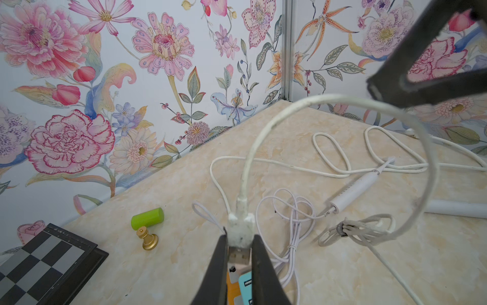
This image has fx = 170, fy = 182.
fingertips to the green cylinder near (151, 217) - 0.338 m
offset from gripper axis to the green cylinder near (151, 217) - left 0.190 m, then down 0.197 m
